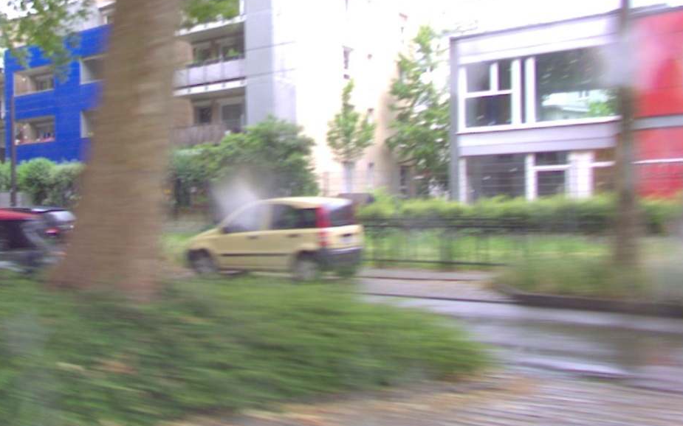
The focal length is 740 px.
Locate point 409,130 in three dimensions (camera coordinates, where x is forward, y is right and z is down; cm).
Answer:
(3971, 333, -417)

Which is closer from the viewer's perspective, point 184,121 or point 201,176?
point 201,176

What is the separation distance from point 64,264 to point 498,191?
18112 millimetres

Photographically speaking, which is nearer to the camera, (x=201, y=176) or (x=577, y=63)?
(x=577, y=63)

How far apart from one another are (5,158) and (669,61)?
33.0m

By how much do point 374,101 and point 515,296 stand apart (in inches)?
1159

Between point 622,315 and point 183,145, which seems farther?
point 183,145

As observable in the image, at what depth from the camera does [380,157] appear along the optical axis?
130 ft

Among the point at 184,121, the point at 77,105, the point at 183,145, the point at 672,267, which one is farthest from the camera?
the point at 77,105

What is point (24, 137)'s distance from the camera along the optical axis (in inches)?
1545

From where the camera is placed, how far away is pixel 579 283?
10605 millimetres

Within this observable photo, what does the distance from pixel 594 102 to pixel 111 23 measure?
80.4 feet

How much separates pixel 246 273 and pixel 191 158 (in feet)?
80.3

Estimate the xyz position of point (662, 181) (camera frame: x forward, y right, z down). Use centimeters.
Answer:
(2493, 958, -94)

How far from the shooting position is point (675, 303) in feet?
33.1

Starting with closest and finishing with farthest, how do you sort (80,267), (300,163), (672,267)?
1. (80,267)
2. (672,267)
3. (300,163)

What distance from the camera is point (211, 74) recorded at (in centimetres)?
3247

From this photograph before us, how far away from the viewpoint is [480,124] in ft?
97.5

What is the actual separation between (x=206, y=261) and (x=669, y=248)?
22.7 feet

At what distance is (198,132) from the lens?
32917 millimetres

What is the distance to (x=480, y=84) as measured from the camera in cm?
2985

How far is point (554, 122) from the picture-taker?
28466mm

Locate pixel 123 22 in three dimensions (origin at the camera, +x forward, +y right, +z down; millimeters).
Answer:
(5660, -1735, -1485)
